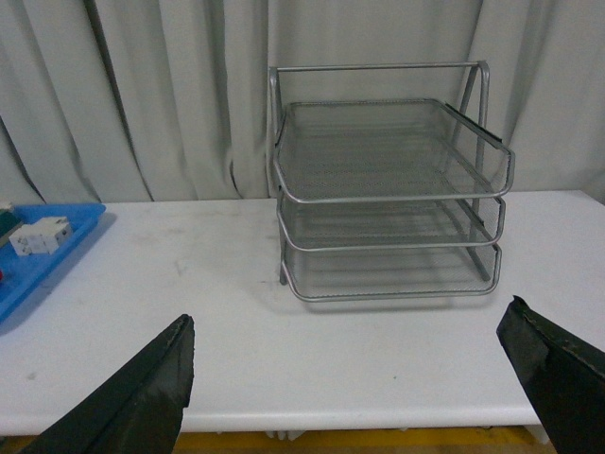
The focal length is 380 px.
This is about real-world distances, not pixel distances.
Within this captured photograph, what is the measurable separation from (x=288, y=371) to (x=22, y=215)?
23.73 inches

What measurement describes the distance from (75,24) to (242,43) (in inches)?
10.01

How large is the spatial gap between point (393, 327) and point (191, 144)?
46.1 cm

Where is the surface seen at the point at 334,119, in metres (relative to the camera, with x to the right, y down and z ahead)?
(0.057, -0.205, 0.689)

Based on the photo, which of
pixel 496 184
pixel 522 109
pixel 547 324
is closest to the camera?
pixel 547 324

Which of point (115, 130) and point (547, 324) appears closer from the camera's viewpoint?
point (547, 324)

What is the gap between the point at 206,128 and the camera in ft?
2.13

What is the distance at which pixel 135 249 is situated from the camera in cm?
61.2

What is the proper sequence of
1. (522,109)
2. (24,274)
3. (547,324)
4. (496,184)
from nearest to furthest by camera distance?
(547,324) → (496,184) → (24,274) → (522,109)

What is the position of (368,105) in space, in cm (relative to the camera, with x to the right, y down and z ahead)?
(11.7, -22.6, 67.3)

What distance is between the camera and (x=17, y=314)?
0.49 metres

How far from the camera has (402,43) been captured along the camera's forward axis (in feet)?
2.00

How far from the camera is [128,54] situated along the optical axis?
1.933 feet

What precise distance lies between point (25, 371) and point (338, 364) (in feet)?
1.14

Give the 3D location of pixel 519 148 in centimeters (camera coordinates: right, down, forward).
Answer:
(39.5, -15.3, 68.2)

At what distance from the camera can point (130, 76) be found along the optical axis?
0.60 m

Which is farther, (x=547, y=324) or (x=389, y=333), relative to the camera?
(x=389, y=333)

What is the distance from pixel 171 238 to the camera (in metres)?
0.64

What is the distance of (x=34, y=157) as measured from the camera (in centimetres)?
69.6

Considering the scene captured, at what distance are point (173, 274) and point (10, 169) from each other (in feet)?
1.43

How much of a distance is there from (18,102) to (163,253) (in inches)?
14.51

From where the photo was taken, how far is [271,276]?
1.802 ft

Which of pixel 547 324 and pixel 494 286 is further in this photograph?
pixel 494 286
